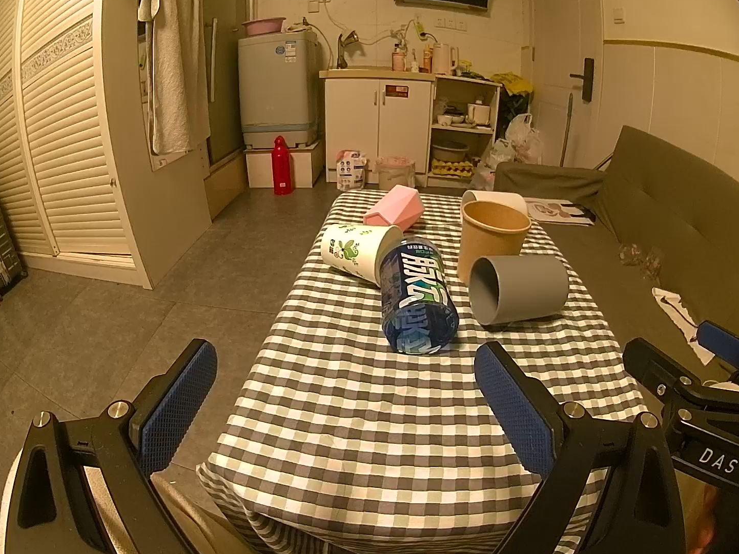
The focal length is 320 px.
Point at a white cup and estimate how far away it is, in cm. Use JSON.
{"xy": [351, 248], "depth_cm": 34.4}
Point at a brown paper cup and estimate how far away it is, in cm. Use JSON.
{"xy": [494, 229], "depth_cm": 30.4}
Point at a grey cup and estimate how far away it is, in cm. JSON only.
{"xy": [516, 287], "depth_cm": 26.6}
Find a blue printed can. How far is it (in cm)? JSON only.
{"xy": [420, 317], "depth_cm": 24.9}
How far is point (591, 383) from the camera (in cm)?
21.6
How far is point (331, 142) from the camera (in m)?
2.05
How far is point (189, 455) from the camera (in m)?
0.59
